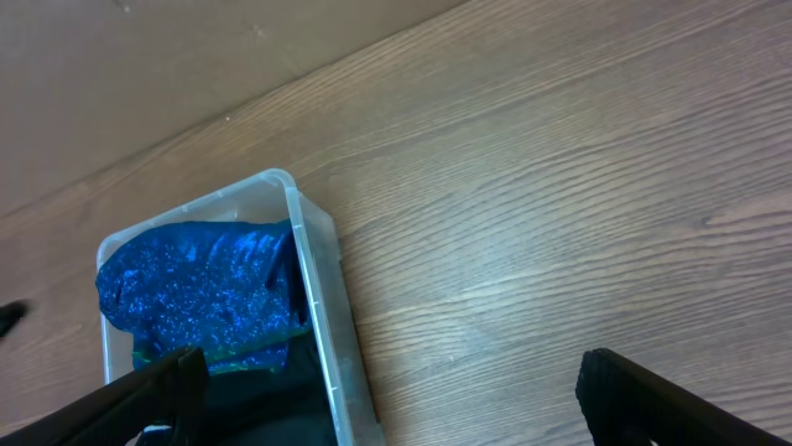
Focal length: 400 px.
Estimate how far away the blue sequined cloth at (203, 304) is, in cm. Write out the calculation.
Real span ≈ 14.9 cm
Endpoints: (198, 222), (207, 361)
Span in pixels = √((207 - 198)² + (361 - 222)²) = 139 px
Depth = focal length × real span / span in pixels = 400 × 14.9 / 139 = 42.9 cm
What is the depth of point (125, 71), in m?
0.528
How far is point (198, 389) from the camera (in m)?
0.092
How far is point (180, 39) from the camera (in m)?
0.505
